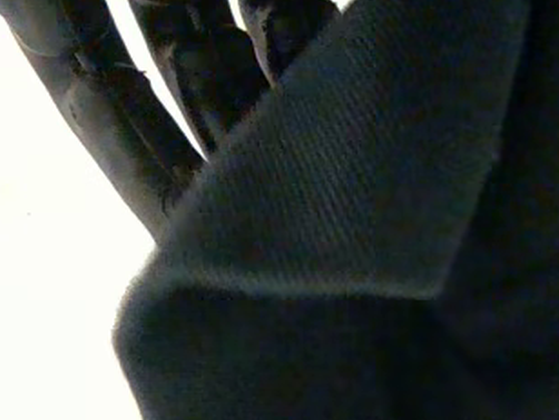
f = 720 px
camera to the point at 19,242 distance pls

around 23.9 in

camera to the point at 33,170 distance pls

around 24.1 in

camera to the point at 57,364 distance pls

around 24.0 in

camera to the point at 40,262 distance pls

around 24.0 in

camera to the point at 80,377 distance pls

around 24.1 in

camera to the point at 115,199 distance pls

around 24.7 in

